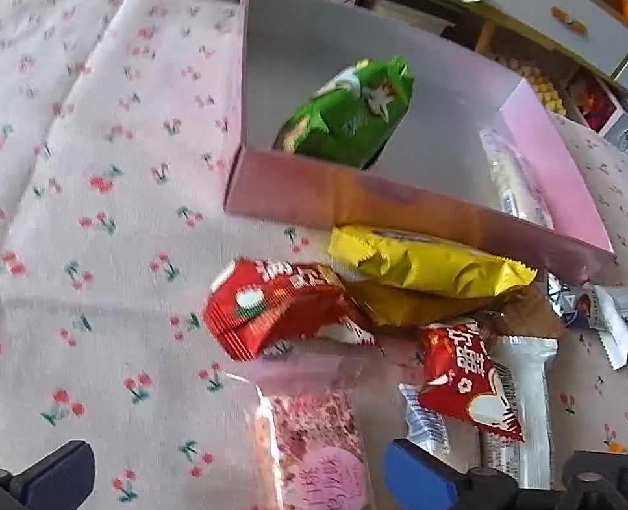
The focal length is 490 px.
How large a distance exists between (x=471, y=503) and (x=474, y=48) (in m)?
1.361

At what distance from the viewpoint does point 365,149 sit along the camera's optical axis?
0.232m

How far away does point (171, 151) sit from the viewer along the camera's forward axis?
0.252m

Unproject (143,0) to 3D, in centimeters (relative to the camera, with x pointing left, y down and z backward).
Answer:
(13.0, -21.8, -34.5)

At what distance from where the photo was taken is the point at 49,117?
0.798 ft

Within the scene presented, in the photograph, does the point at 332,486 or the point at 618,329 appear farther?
the point at 618,329

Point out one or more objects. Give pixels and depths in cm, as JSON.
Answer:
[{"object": "green packet", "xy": [346, 106], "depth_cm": 22.9}, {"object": "pink box", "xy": [373, 203], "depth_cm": 23.2}, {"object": "yellow packet", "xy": [425, 261], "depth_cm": 20.1}, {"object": "pink nougat bar", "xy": [321, 475], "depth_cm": 15.3}]

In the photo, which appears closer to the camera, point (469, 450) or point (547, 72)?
point (469, 450)

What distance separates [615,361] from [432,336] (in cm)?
17.4

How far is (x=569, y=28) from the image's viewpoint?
103.2 cm

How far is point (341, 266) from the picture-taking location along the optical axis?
204 millimetres

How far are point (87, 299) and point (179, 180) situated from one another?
8.2 centimetres

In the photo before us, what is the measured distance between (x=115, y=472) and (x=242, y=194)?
13.5 centimetres

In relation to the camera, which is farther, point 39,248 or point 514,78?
point 514,78

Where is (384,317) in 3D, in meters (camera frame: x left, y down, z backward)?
(-0.030, 0.026, -0.202)

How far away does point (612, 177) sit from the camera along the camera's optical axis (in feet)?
1.464

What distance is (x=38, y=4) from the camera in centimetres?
31.5

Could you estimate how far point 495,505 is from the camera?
78mm
